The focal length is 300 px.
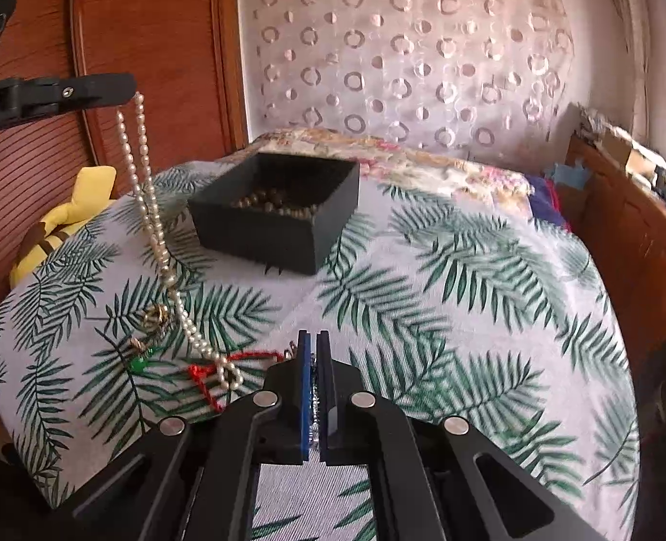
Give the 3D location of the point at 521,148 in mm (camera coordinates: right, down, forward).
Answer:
(1306, -821, 1615)

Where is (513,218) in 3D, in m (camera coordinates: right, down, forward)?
(0.233, -0.065, 0.328)

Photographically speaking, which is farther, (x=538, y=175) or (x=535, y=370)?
(x=538, y=175)

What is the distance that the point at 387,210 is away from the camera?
0.331 meters

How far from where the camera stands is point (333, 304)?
0.740ft

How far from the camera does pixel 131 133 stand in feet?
2.542

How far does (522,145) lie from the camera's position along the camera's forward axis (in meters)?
1.598

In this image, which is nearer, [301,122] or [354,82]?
[354,82]

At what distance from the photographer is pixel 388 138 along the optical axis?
196.7cm

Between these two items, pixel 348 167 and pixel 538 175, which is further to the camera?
pixel 538 175

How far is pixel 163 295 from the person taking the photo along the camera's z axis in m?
0.229

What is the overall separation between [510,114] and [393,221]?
1915mm

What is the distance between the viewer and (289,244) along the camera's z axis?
0.233m

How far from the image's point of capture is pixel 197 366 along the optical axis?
0.178 m

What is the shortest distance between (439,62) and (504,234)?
1840 millimetres

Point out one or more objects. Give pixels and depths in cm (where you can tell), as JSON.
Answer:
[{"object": "green bead", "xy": [138, 364], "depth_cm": 16.8}, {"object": "pearl necklace", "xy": [155, 225]}, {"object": "black box", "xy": [275, 211]}, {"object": "red cord", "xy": [196, 372]}, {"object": "yellow plush toy", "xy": [68, 217], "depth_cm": 46.5}, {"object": "thin glittery chain", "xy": [313, 405]}]

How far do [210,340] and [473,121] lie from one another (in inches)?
82.42

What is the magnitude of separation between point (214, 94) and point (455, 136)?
5.084 ft
